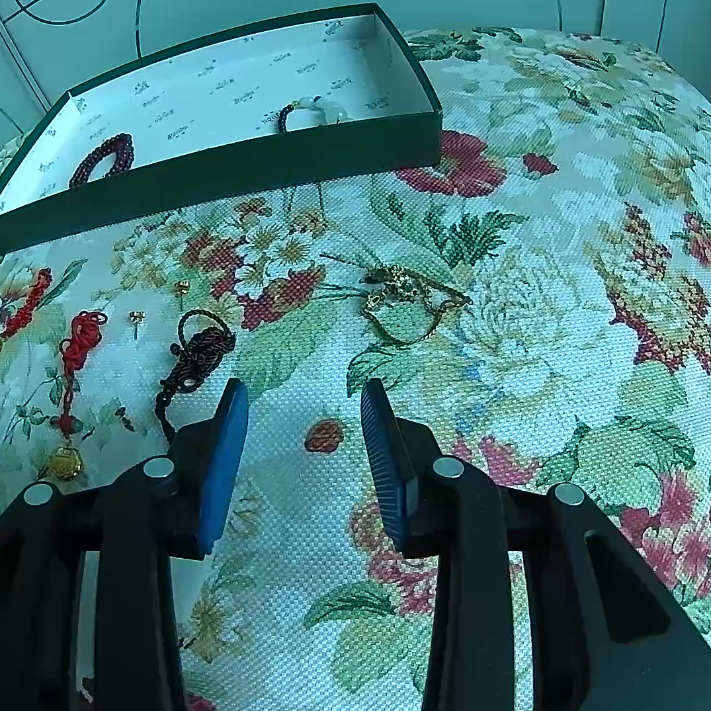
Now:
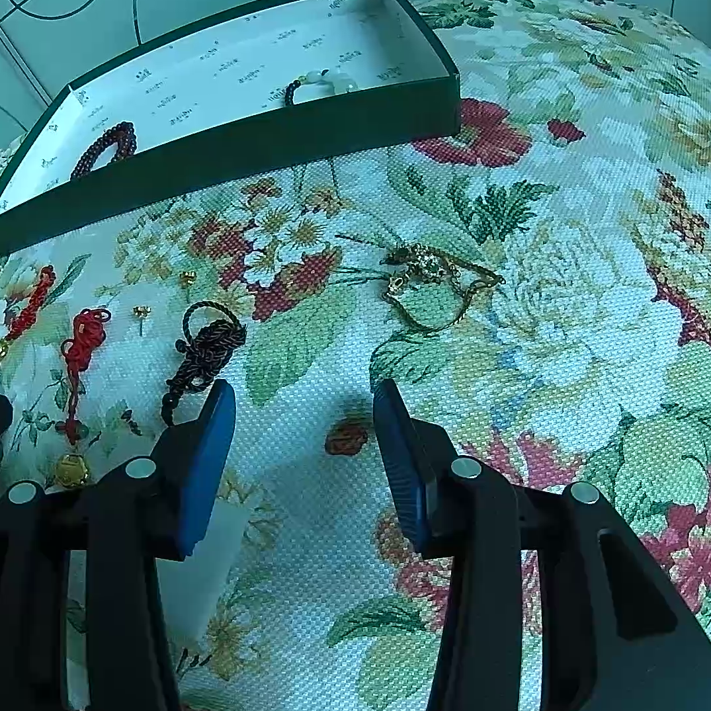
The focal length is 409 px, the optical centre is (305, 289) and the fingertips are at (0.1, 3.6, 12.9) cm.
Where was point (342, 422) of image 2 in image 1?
[322, 422]
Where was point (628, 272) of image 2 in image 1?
[589, 296]
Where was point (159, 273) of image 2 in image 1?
[154, 281]
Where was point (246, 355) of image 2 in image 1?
[234, 360]
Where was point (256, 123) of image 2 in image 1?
[251, 146]
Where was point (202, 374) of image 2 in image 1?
[194, 375]
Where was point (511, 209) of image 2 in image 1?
[482, 236]
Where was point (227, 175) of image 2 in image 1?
[220, 193]
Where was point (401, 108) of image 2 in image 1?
[387, 139]
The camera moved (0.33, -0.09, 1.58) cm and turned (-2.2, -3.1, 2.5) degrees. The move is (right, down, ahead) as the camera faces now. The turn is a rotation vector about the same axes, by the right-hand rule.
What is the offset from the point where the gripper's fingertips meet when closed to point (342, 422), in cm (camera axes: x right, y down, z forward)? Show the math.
Same point in image 1: (322, 422)
Lens distortion: small
Without the rotation = (322, 422) rotated by (2.2, 3.1, -2.5) degrees = (349, 404)
Shift in y = 404 - 422 = -18 px
Pixels from centre = 404 - 289 = 115 px
Depth = (focal length · move down - pixels from centre · move ahead) / shift = (409 · (-0.09) - 115 · 1.58) / (-18) = (-36.81 - 181.7) / (-18) = -218.51 / (-18) = 12.1 cm
Right of the camera ≈ 1.2 cm
Down from the camera ≈ 4.1 cm
From the fingertips = (right, down, depth) - fingertips = (1.2, 4.1, 12.1) - (0.1, 3.6, 12.9) = (1.1, 0.5, -0.8) cm
Between the fingers? yes
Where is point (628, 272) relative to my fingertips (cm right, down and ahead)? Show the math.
Same point in image 1: (589, 296)
Lens distortion: too large to triangulate
Depth ≈ 12.4 cm
Right of the camera ≈ 12.8 cm
Down from the camera ≈ -0.7 cm
From the fingertips = (right, down, depth) - fingertips = (12.8, -0.7, 12.4) - (0.1, 3.6, 12.9) = (12.7, -4.3, -0.5) cm
Between the fingers? no
